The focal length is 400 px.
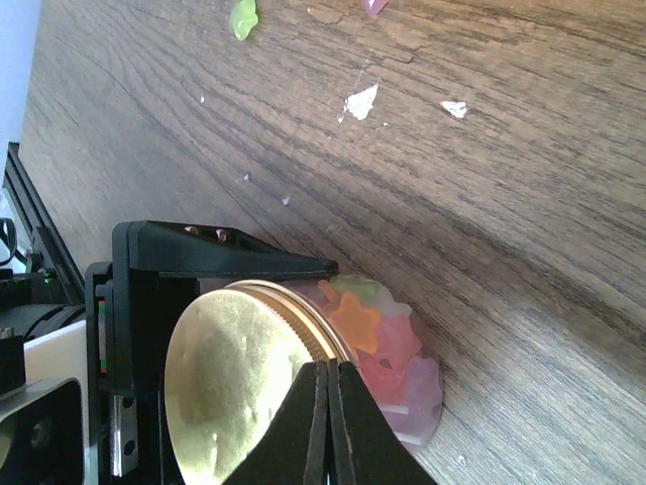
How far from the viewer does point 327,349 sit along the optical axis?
0.341 feet

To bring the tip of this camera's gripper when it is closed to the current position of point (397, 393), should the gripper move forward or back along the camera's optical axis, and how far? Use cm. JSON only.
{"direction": "forward", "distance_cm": 3.0}

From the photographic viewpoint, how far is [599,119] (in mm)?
114

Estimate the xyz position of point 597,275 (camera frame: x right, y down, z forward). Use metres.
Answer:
(0.081, 0.010, 0.114)

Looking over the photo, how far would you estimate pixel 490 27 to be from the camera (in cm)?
13.3

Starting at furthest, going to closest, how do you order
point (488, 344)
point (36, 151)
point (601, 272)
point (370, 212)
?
1. point (36, 151)
2. point (370, 212)
3. point (488, 344)
4. point (601, 272)

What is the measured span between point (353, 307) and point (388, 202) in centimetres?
4.9

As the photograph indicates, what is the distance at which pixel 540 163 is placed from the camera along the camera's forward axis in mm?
124

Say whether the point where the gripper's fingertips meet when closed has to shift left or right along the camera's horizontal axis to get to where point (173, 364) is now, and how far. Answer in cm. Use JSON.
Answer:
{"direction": "left", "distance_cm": 5.4}

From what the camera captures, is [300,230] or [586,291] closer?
[586,291]

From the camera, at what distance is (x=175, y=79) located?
0.267 metres

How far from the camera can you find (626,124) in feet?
0.360

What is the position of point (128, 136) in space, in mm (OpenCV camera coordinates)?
(-154, -84, 313)

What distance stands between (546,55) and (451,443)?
0.444ft

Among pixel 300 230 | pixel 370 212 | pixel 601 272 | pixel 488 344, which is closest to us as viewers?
pixel 601 272

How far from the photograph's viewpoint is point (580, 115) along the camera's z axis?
0.117 m

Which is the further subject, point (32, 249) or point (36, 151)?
point (36, 151)

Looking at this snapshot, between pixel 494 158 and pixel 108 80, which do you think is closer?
pixel 494 158

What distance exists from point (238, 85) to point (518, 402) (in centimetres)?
20.3

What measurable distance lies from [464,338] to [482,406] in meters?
0.023

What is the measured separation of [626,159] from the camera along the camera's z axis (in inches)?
4.32

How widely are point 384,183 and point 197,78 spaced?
0.159 metres

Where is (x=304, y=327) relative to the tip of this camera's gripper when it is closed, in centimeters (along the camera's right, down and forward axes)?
(-0.6, -1.1, 1.2)

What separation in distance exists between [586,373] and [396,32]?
13.8 centimetres

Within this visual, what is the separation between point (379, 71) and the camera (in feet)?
0.532

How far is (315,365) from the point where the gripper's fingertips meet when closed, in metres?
0.009

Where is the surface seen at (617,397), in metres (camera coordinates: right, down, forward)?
(0.084, 0.044, 0.111)
